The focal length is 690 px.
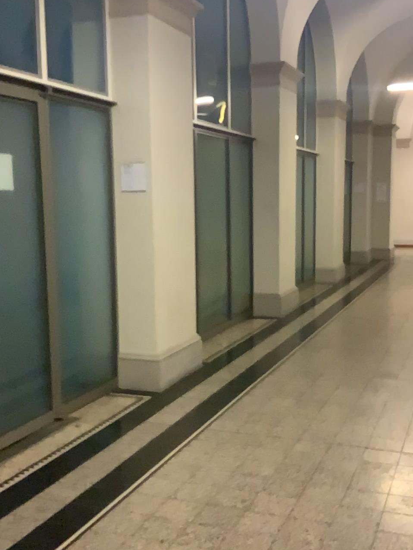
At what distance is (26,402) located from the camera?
4399 mm

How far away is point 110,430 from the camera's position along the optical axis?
4342 mm

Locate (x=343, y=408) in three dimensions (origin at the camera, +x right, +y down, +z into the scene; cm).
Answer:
(93, 91, 470)

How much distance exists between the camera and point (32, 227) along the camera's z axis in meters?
4.42

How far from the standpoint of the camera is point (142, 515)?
3.19 m

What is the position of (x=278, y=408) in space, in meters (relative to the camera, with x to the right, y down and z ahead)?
(0.50, 0.92, 4.76)

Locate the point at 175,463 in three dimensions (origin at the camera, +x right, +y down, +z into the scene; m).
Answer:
(-0.17, 1.04, 3.81)

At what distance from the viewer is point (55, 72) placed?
4.89 metres

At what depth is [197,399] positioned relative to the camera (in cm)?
498

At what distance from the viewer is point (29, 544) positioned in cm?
294

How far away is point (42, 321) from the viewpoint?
15.0 feet

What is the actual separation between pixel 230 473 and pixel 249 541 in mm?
730

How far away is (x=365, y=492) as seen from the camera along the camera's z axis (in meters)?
3.39
